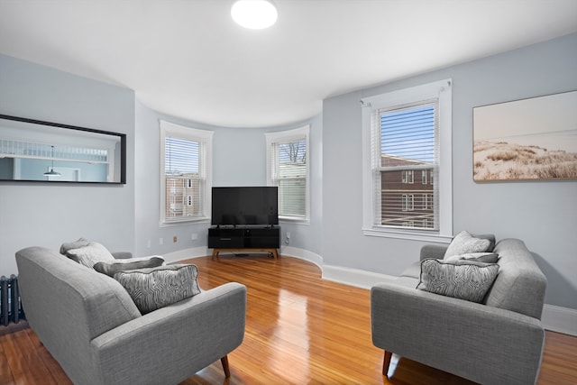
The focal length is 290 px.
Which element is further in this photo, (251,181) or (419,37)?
(251,181)

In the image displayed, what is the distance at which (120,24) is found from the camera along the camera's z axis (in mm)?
2221

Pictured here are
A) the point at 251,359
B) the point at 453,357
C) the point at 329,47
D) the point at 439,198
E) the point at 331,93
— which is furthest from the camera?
the point at 331,93

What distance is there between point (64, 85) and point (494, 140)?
442 centimetres

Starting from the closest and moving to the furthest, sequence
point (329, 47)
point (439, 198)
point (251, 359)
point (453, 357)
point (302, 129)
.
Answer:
point (453, 357)
point (251, 359)
point (329, 47)
point (439, 198)
point (302, 129)

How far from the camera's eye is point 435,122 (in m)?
3.21

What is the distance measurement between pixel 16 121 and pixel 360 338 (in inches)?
145

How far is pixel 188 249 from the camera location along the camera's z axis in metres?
5.31

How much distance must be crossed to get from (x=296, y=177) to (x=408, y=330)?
13.1 ft

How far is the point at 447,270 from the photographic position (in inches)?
68.0

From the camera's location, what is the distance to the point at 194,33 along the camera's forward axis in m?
2.35

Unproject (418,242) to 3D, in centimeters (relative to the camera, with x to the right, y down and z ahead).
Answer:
(148, 57, 329)

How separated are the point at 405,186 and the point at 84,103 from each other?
3768mm

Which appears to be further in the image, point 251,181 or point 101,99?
point 251,181

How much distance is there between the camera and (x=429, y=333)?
5.41 ft

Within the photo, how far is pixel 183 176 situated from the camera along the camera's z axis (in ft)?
17.2

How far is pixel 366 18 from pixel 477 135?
5.47 ft

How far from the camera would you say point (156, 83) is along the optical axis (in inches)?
135

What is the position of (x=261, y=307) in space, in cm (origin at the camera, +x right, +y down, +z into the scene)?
(-28, 121, 306)

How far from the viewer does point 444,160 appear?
10.2ft

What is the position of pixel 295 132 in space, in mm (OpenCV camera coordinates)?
(128, -1128, 5492)

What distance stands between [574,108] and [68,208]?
4.88 metres
